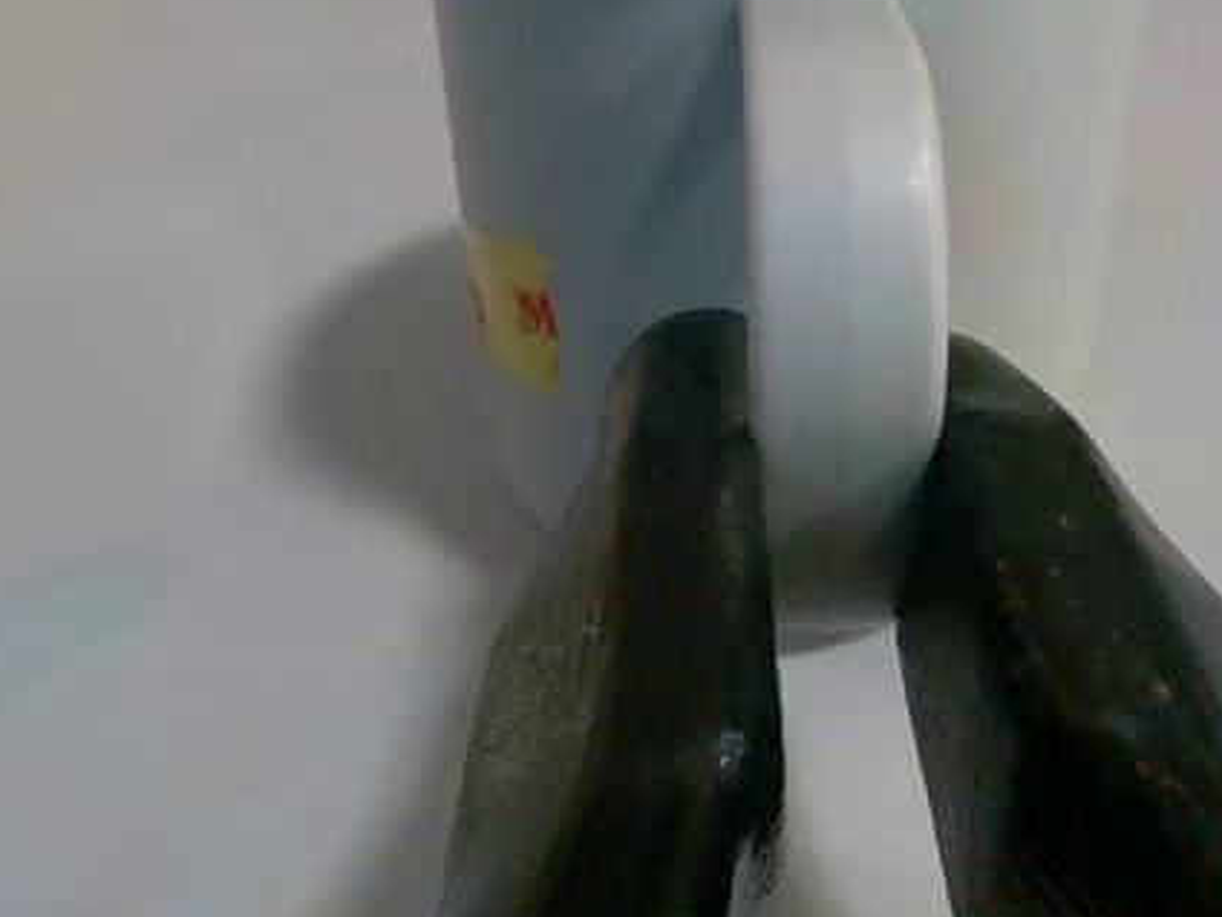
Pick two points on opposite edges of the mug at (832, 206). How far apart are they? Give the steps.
True size: about 7.5 cm
Edges: (462, 206), (1111, 206)
Size in the image = 1111 - 462 = 649 px
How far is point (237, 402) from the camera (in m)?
0.171
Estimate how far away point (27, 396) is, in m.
0.177
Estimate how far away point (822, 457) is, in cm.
7.4
